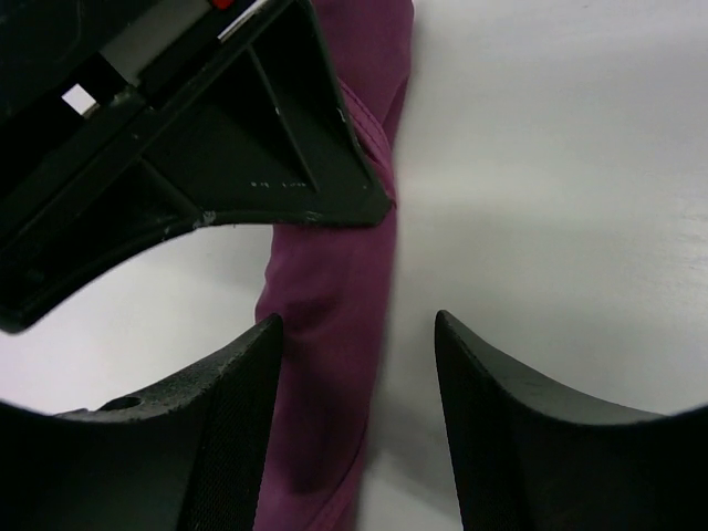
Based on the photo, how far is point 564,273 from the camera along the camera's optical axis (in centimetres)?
13.0

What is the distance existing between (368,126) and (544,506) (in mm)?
128

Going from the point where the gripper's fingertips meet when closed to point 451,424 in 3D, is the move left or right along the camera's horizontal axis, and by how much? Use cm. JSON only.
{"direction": "right", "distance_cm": 2.8}

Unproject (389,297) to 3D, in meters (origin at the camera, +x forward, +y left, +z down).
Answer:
(0.168, -0.011, 0.011)

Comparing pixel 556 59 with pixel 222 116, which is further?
pixel 556 59

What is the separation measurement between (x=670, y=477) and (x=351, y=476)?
13.5 centimetres

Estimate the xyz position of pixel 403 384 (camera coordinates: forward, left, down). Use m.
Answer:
(0.160, -0.016, 0.043)

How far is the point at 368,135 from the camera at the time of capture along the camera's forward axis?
154 millimetres

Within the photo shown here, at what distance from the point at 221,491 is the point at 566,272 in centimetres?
10.9

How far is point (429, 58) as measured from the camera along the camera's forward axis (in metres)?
0.169

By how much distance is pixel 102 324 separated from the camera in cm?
32.1

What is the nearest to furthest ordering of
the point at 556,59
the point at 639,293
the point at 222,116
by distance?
the point at 222,116
the point at 639,293
the point at 556,59

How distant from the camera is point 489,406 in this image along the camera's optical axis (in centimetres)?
8.8

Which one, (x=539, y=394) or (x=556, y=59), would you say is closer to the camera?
(x=539, y=394)

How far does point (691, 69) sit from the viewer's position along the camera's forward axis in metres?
0.117

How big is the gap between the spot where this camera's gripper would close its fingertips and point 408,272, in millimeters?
30

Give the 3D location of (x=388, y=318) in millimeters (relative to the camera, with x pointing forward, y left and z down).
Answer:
(167, -11, 19)

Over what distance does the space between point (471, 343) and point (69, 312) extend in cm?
37.1

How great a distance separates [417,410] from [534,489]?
92 millimetres

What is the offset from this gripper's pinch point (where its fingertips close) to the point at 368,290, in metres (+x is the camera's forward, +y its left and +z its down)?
(0.006, -0.005, -0.010)

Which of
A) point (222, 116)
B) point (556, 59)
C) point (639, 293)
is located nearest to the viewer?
point (222, 116)

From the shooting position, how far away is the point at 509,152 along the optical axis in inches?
5.71

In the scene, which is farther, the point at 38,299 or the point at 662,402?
the point at 662,402

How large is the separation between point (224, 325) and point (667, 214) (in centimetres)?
19.7

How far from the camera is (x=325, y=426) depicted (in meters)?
0.157

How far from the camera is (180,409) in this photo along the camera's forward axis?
0.071 metres

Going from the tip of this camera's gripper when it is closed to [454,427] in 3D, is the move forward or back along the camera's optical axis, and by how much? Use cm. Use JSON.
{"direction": "back", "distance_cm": 2.8}
